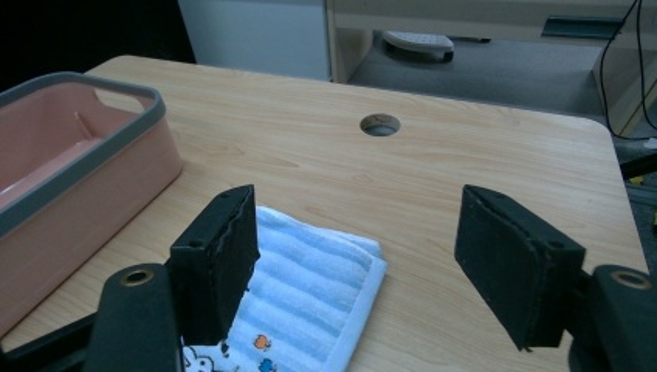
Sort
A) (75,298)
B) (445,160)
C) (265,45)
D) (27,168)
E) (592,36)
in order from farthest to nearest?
(265,45) → (592,36) → (27,168) → (445,160) → (75,298)

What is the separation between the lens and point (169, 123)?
45.5cm

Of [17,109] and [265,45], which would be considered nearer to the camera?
[17,109]

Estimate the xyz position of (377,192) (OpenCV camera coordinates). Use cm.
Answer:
(4.9, 0.7, 33.2)

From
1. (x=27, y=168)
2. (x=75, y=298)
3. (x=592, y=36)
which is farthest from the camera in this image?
(x=592, y=36)

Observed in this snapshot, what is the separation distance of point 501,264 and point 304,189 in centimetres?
27.3

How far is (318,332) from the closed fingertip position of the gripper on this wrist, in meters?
0.143

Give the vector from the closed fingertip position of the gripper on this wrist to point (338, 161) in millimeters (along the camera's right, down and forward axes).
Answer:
(3, -32, 257)

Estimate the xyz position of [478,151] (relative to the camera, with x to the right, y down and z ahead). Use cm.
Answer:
(16.4, -3.8, 36.6)

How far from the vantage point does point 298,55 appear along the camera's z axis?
1512 mm

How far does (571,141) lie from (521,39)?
1044mm

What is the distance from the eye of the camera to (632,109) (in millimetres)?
1191

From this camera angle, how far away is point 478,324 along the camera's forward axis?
0.234 metres

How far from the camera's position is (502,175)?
13.24 inches

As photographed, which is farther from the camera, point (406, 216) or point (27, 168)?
point (27, 168)

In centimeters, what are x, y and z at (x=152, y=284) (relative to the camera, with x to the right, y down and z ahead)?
(-3.2, 1.8, 6.2)

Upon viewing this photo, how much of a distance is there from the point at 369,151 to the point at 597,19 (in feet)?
3.876

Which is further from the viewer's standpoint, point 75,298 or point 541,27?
point 541,27

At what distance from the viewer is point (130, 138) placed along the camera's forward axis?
297 mm

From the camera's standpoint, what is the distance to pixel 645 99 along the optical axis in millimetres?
1138

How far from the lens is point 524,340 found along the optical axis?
0.070 m

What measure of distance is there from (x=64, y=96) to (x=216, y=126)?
0.571 ft

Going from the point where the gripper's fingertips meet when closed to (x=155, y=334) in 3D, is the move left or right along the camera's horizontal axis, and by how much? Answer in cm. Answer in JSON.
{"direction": "left", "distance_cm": 3.5}

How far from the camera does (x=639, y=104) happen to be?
1168 mm

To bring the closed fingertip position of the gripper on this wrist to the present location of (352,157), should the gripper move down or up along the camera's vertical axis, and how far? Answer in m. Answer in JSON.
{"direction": "up", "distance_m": 0.038}

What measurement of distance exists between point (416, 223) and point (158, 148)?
0.845 feet

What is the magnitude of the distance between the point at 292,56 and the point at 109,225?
4.489 ft
